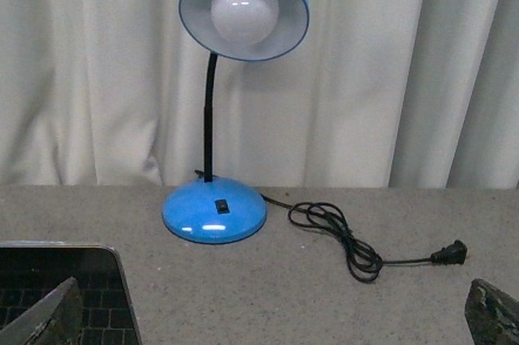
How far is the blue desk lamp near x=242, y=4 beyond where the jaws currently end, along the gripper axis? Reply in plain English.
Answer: It's 0.333 m.
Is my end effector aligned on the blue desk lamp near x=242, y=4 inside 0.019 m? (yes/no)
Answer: Yes
